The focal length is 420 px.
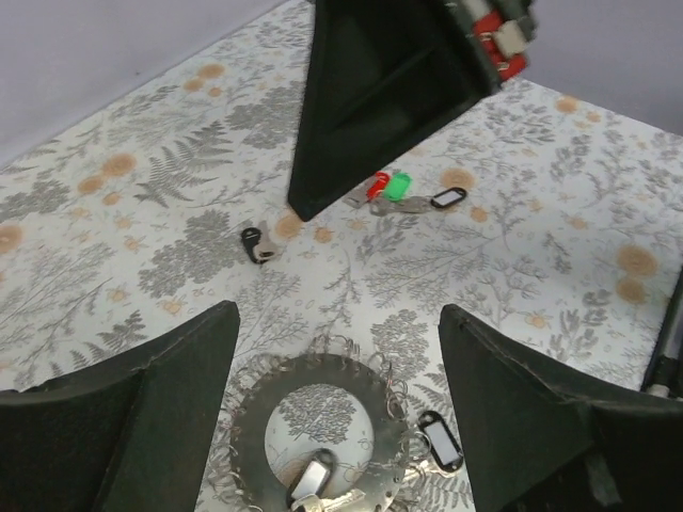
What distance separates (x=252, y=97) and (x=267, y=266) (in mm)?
290

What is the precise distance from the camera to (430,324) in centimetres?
38.3

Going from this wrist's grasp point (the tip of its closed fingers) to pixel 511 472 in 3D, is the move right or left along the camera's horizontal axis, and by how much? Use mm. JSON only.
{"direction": "right", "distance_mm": 39}

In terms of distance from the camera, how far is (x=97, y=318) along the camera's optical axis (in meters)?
0.389

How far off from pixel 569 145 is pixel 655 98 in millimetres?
172

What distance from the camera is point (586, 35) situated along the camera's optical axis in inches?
22.24

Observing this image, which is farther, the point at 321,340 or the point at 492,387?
the point at 321,340

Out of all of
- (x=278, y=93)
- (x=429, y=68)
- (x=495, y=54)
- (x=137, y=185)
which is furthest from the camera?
(x=278, y=93)

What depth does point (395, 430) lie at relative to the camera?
331 millimetres

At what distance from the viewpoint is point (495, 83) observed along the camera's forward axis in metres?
0.126

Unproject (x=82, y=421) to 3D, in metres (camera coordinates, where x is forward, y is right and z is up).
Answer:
(0.062, -0.040, -0.024)

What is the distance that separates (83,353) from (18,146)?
334 millimetres

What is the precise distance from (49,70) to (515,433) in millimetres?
661

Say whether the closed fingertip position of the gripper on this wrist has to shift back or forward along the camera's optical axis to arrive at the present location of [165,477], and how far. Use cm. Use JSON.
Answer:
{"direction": "back", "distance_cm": 5.8}

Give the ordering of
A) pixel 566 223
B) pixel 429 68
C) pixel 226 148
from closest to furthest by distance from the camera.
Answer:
pixel 429 68, pixel 566 223, pixel 226 148

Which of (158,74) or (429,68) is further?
(158,74)

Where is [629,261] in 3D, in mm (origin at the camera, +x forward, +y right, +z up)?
(422, 293, 0)

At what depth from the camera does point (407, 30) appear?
0.465ft

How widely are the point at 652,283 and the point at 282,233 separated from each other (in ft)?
1.241

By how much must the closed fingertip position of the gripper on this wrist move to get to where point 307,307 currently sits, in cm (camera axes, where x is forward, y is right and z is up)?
(24.5, -3.1, -2.5)

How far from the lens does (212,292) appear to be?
404 millimetres

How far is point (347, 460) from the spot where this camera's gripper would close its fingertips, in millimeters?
218

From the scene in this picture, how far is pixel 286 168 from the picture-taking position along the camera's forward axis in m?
0.501

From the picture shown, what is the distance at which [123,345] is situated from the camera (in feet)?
1.225

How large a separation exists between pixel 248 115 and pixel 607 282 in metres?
0.472

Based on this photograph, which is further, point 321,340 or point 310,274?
point 310,274

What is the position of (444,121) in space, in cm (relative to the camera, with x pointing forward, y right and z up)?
(14.0, 3.4, 4.8)
